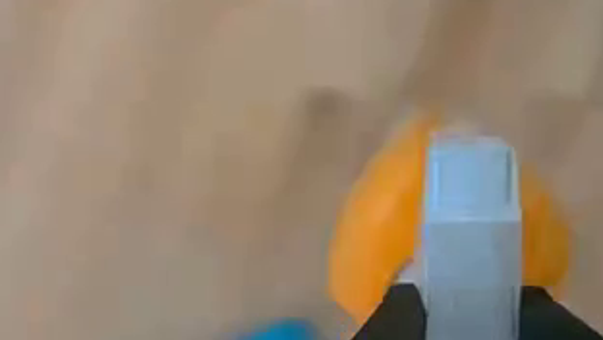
viewer distance to the spot at pixel (565, 101) (cm):
38
lens-to-spot at pixel (203, 288) distance (cm):
38
range to the spot at pixel (45, 136) (cm):
38
